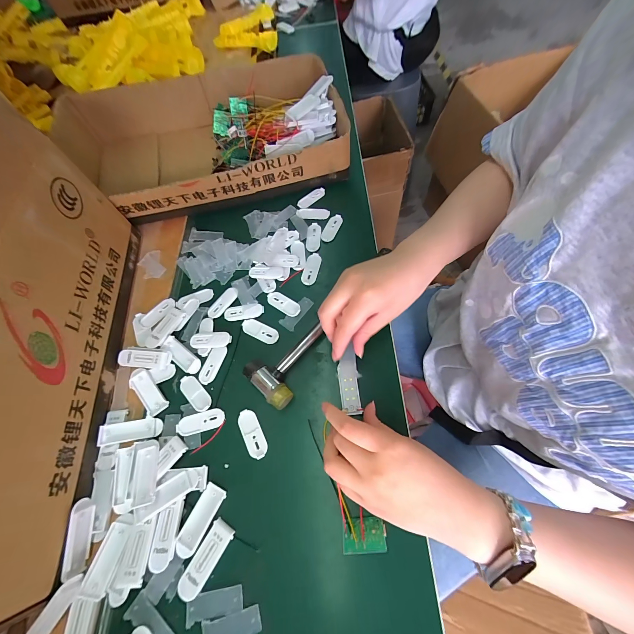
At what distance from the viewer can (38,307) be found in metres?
0.242

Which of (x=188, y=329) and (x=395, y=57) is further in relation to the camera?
(x=395, y=57)

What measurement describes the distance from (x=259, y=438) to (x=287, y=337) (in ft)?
0.372

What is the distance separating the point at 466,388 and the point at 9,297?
51.2cm

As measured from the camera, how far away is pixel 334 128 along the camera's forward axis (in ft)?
1.376

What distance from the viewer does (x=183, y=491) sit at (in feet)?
0.852

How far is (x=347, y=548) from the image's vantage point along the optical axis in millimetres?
223

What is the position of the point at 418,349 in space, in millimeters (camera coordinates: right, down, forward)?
(198, 64, 529)

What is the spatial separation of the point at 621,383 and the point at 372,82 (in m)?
1.205

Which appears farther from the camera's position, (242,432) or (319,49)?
(319,49)

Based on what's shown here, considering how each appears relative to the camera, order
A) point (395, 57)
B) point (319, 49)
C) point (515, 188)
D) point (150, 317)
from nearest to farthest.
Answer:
point (515, 188) → point (150, 317) → point (319, 49) → point (395, 57)

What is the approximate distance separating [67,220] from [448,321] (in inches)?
20.62

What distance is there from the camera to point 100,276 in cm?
31.9

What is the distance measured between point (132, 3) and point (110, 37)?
273mm

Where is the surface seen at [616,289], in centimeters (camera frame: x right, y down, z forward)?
(19.4, -1.8, 17.6)

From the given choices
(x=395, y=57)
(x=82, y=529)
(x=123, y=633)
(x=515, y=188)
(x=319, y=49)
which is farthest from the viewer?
(x=395, y=57)

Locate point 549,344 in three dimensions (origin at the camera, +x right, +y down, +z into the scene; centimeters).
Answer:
(18.3, 2.2, 21.5)

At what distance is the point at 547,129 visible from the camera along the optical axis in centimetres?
22.9

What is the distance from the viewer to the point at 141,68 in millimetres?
571

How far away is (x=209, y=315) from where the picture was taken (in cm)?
34.8

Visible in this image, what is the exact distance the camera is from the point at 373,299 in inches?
9.50

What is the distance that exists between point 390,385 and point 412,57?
1.213 metres

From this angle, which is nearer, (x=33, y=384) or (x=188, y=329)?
(x=33, y=384)
